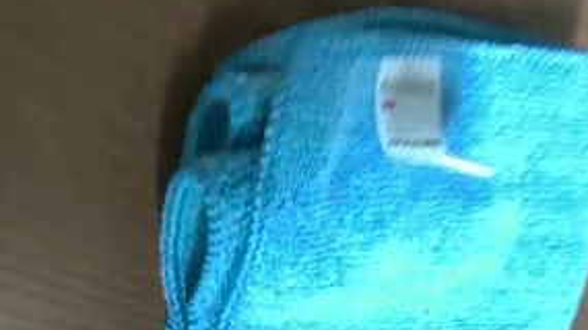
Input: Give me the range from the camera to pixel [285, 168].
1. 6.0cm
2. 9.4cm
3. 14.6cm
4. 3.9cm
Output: 3. 14.6cm
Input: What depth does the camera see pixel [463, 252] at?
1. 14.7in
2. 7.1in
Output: 2. 7.1in
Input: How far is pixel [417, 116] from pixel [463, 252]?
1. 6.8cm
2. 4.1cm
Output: 2. 4.1cm
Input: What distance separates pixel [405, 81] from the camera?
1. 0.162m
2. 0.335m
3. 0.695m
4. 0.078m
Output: 1. 0.162m
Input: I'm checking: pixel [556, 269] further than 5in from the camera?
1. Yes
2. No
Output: 1. Yes
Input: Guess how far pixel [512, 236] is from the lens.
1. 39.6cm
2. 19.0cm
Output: 2. 19.0cm
